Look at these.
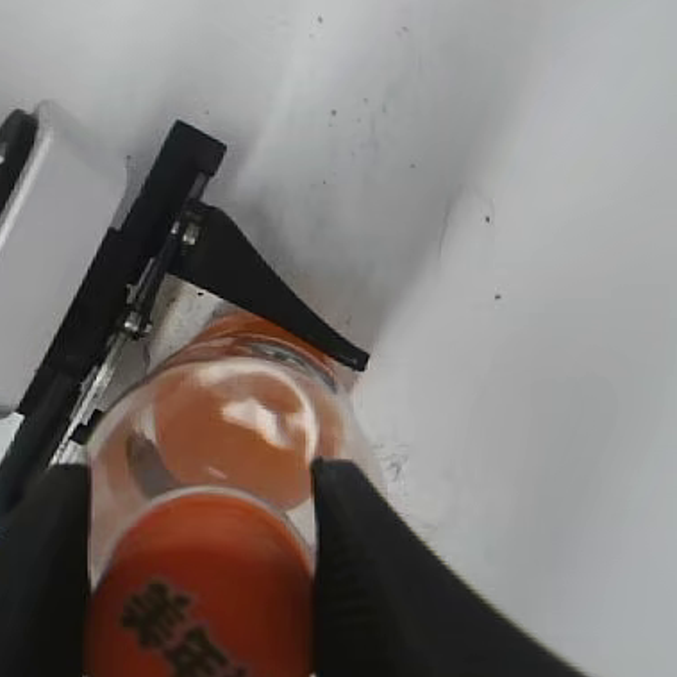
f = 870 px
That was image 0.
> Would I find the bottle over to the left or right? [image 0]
left
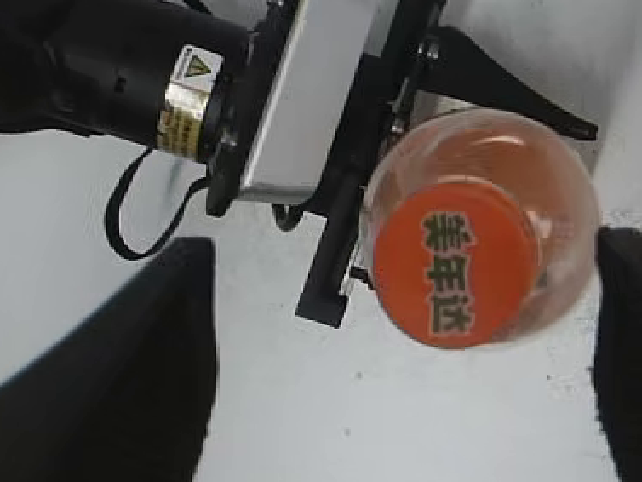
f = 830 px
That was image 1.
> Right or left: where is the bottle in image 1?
right
